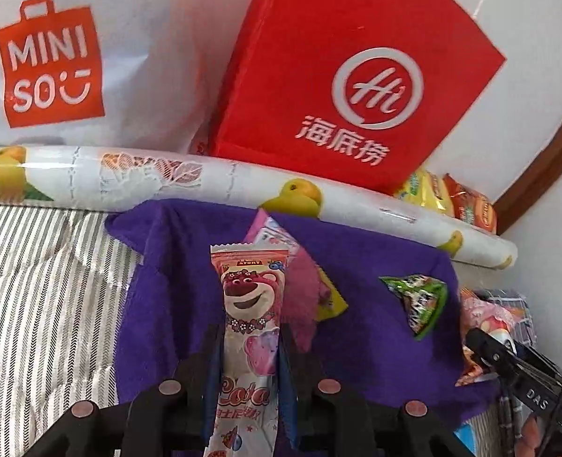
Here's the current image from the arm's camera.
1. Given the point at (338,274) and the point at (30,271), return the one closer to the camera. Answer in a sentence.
I'd say the point at (30,271).
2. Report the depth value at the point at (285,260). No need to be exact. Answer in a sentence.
Its depth is about 0.13 m.
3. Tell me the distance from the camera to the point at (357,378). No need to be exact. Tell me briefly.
About 0.21 m.
